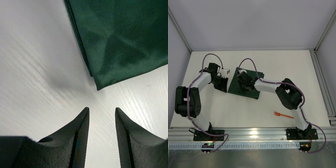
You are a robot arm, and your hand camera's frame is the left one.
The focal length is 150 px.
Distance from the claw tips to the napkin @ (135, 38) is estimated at 3.1 inches.
